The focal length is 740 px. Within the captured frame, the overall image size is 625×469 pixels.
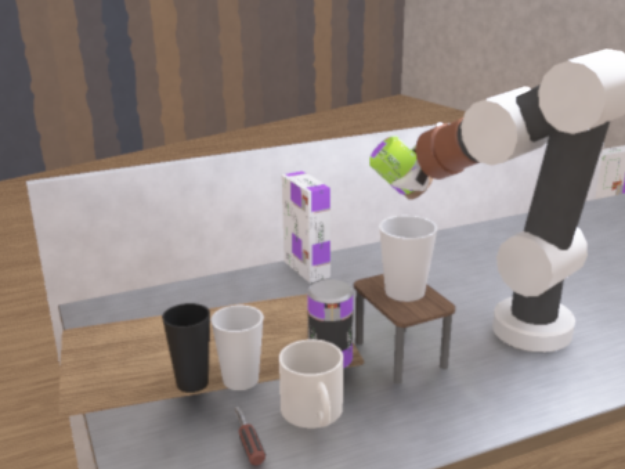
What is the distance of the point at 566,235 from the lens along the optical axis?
3.509 feet

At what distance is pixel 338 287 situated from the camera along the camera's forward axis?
42.17 inches

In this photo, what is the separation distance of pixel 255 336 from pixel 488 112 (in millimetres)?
451

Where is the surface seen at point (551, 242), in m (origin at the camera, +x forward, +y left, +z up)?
(1.073, -0.345, -0.012)

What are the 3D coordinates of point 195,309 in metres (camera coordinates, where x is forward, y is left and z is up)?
(1.049, 0.165, -0.105)

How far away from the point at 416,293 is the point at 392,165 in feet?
0.891

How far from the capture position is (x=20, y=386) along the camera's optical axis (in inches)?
87.04

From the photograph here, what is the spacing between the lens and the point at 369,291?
109.6 cm

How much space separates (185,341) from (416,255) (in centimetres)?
33.6

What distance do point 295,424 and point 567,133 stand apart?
53.2 cm

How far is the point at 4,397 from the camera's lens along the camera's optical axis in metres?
2.163

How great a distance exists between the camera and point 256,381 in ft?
3.485

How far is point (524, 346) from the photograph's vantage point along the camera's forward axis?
1128 millimetres

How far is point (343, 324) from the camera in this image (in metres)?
1.059

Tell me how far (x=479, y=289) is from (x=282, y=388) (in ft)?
1.588

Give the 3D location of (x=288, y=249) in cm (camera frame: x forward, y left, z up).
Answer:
(139.2, 4.5, -2.9)

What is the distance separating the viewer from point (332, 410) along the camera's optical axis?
3.202 feet
